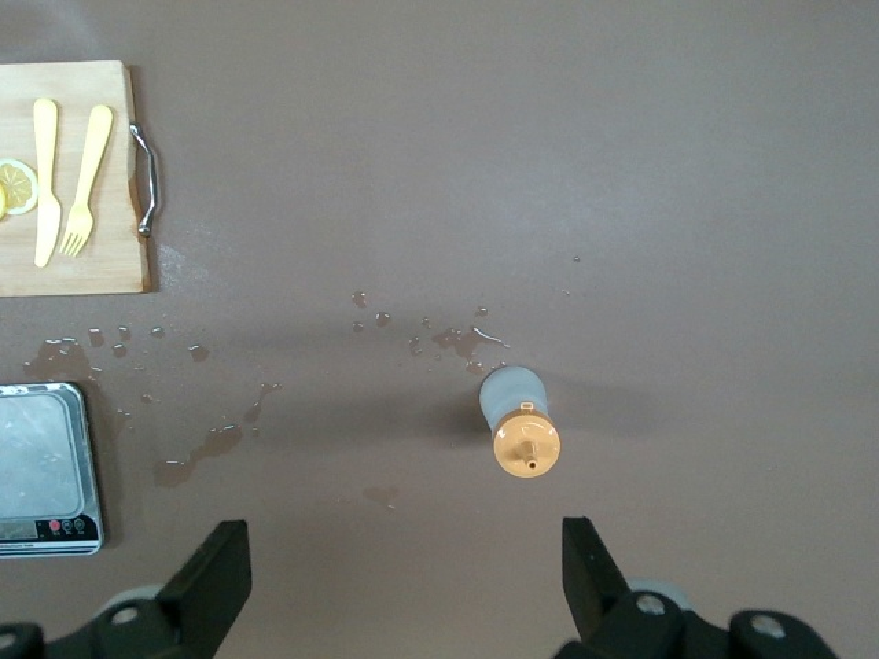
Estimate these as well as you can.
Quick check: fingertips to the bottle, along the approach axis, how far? About 12.5 in.
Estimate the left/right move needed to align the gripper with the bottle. 3.0 in to the right.
